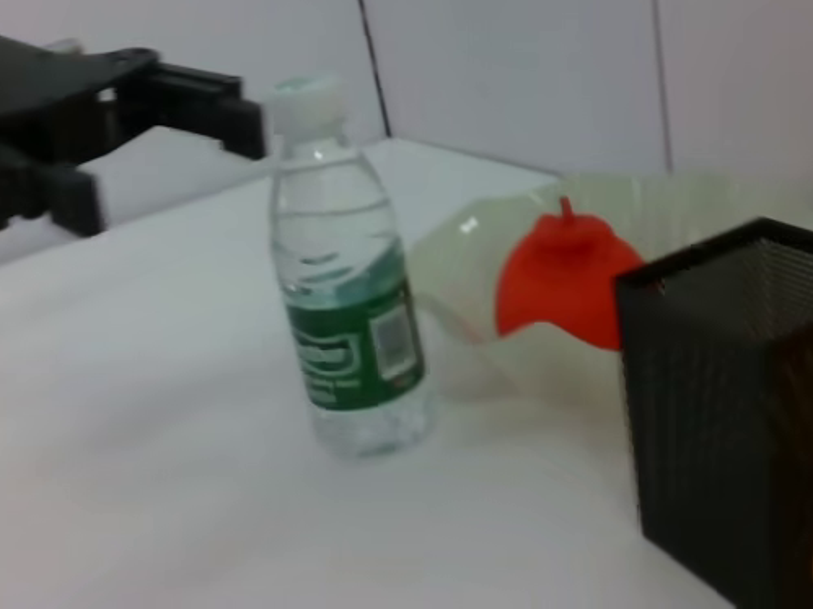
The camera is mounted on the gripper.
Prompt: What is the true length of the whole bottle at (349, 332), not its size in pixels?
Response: 17.7cm

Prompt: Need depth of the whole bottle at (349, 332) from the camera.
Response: 43.8cm

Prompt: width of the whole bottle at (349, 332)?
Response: 5.9cm

